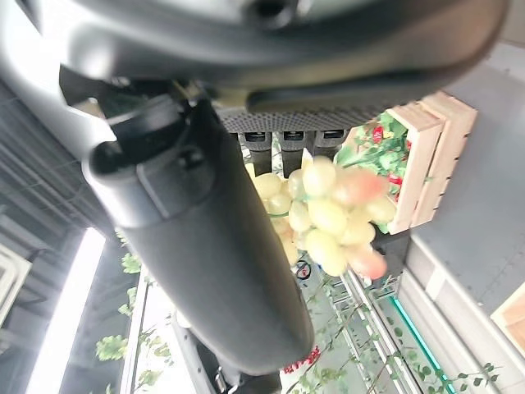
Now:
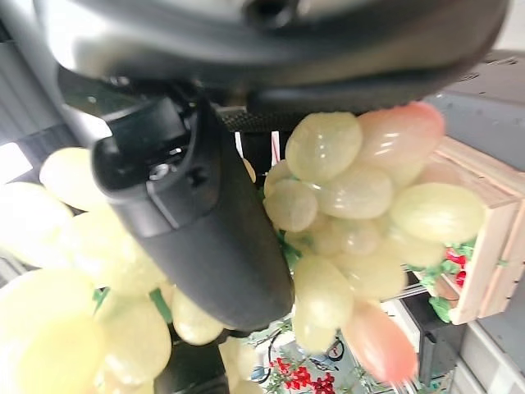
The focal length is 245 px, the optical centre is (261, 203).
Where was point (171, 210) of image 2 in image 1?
moved
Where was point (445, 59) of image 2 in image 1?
on the gripper
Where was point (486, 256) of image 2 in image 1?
[415, 174]
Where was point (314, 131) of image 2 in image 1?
moved
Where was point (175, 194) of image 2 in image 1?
moved
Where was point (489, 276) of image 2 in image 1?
[418, 191]
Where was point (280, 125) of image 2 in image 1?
on the gripper
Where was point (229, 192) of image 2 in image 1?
on the gripper
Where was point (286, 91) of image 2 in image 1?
on the gripper
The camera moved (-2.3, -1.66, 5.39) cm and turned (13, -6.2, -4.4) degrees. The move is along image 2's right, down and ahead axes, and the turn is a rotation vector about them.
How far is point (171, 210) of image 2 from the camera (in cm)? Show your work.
Match in image 1: it moved, so can't triangulate
Depth ≈ 5.1 cm
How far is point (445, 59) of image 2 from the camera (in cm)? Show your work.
Match in image 1: it moves with the camera, so can't triangulate
Depth ≈ 4.7 cm
